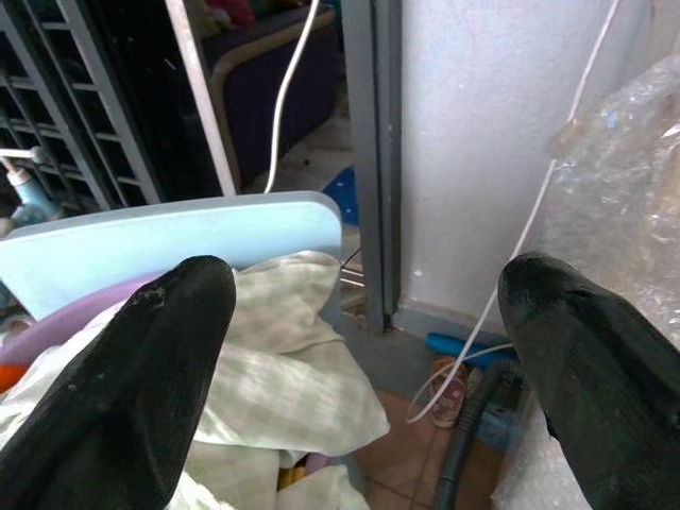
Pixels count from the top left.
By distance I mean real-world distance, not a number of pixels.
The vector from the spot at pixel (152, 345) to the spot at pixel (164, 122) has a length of 1.157 m.
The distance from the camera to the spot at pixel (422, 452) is 0.853 m.
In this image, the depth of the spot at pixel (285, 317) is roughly 0.331 m.
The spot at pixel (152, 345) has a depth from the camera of 0.066 m.
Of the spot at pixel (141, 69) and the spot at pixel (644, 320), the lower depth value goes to the spot at pixel (644, 320).
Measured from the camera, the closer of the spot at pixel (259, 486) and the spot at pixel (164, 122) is the spot at pixel (259, 486).
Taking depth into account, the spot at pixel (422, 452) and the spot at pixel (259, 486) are 0.707 m apart.
